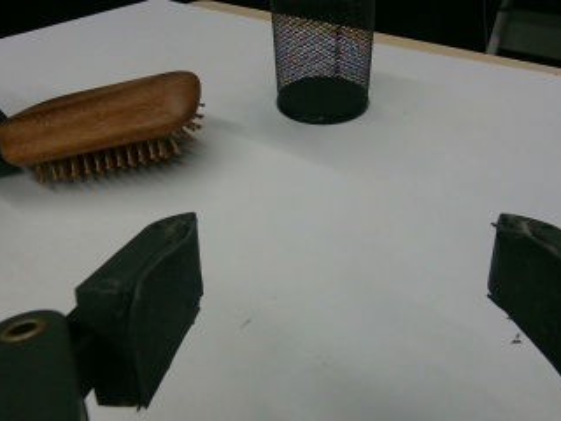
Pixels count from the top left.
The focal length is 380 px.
Check the length of the wooden hairbrush at (106, 128). Give it in centimetres. Just the number.
Answer:
12.8
The wooden hairbrush at (106, 128) is how far from the camera in centimetres? Just the number.
Answer:
23.9
What does the wooden hairbrush at (106, 128) measure across in centimetres? Just the number.
Answer:
5.9
